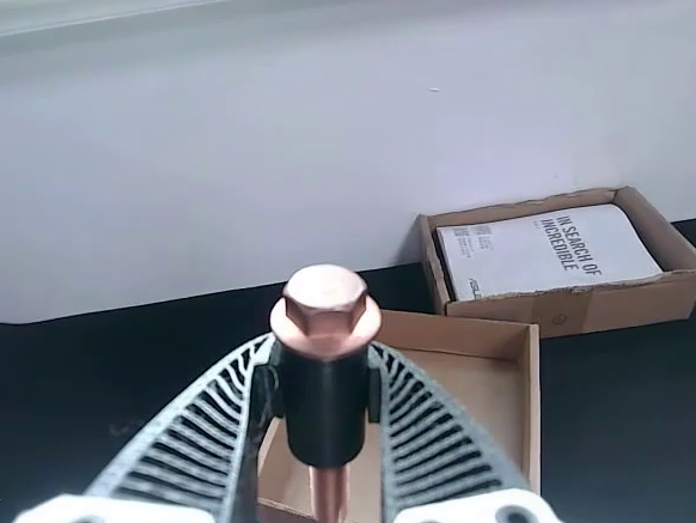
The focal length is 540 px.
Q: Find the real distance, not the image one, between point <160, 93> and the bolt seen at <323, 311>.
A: 333 millimeters
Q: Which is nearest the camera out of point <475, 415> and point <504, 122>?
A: point <475, 415>
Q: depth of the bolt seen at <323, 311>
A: 106 millimeters
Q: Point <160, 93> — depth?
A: 385 millimeters
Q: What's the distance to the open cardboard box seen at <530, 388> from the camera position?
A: 334 millimeters
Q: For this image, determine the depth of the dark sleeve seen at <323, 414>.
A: 117 millimeters
